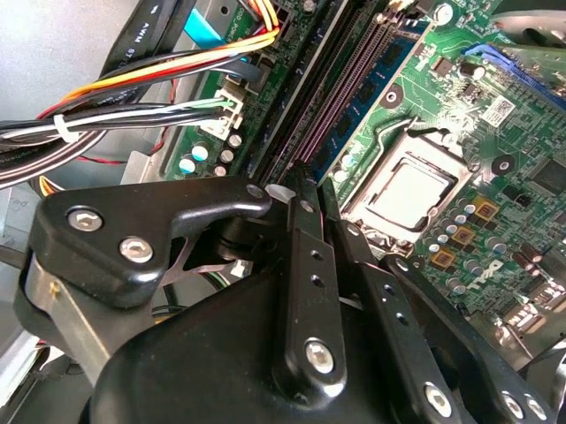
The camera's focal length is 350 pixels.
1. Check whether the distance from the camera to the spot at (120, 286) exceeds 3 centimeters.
Yes
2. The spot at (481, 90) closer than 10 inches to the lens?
Yes
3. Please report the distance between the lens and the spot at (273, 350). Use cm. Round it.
About 7 centimeters from the camera.
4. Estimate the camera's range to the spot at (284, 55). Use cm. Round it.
Around 15 centimeters.
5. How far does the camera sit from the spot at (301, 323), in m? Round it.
Approximately 0.07 meters.
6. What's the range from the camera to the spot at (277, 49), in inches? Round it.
I'd estimate 6 inches.
